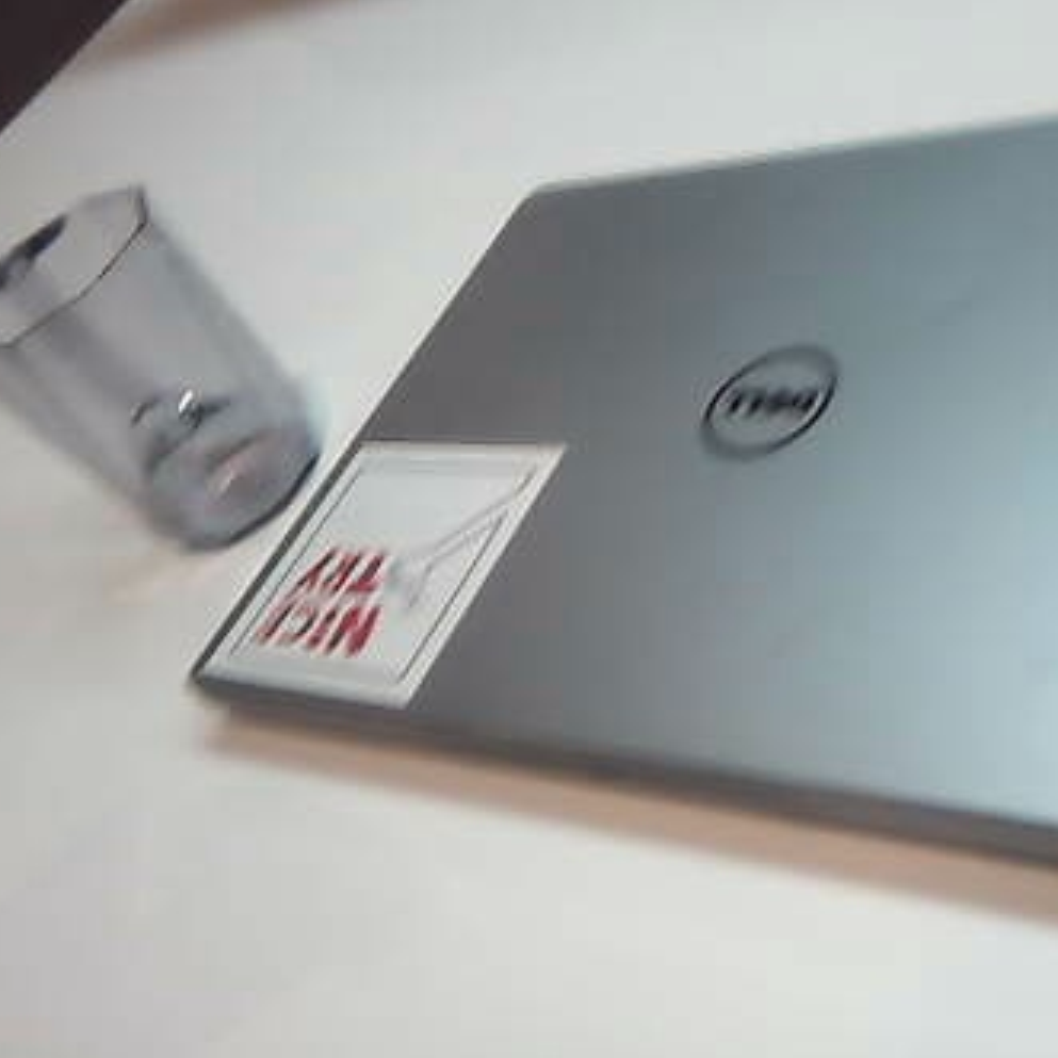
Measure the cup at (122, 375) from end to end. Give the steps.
True size ≈ 12.2 cm
Edge pixels: (22, 245), (245, 533)
Size in the image = √((245 - 22)² + (533 - 245)²) = 364 px
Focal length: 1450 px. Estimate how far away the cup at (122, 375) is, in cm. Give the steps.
Distance from the camera = focal length × true size / size in the image = 1450 × 12.2 / 364 = 48.6 cm
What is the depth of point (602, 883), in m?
0.347
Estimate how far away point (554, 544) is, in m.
0.405
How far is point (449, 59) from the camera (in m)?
0.722
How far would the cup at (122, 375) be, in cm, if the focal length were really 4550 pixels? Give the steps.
Distance from the camera = focal length × true size / size in the image = 4550 × 12.2 / 364 = 152.5 cm
